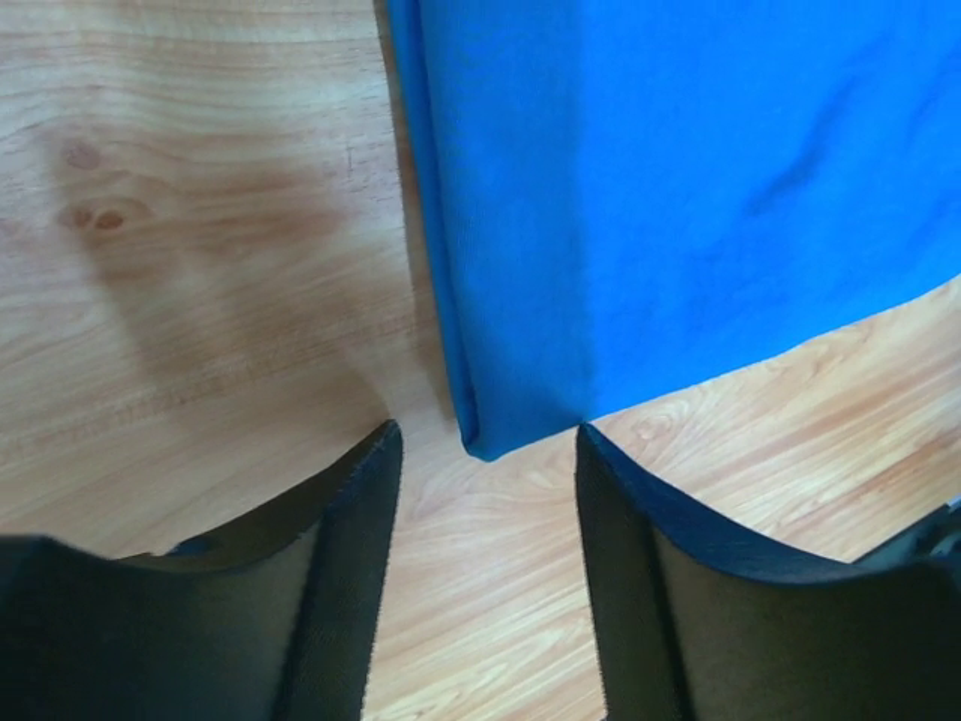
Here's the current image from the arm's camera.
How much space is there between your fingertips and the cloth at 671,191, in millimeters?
78
